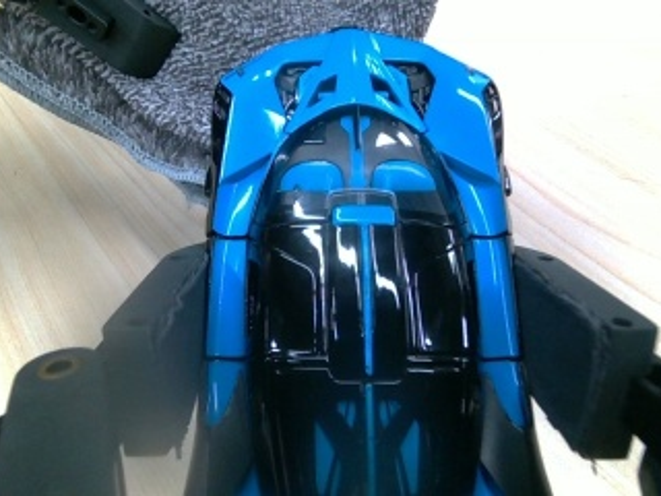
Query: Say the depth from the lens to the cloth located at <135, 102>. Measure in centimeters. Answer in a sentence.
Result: The camera sees the cloth located at <135, 102> at a depth of 15.0 cm.
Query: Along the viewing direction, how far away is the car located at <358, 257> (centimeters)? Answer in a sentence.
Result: The depth of the car located at <358, 257> is 7.9 cm.
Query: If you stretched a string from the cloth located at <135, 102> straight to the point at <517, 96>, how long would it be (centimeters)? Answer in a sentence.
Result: The 3D distance between the cloth located at <135, 102> and the point at <517, 96> comes to 19.9 cm.
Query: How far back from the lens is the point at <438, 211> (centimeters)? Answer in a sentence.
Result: The distance from the camera to the point at <438, 211> is 8.2 cm.
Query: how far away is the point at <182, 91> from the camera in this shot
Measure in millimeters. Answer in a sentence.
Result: Measured from the camera, the point at <182, 91> is 152 mm away.
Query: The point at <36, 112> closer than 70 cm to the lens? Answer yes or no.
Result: yes
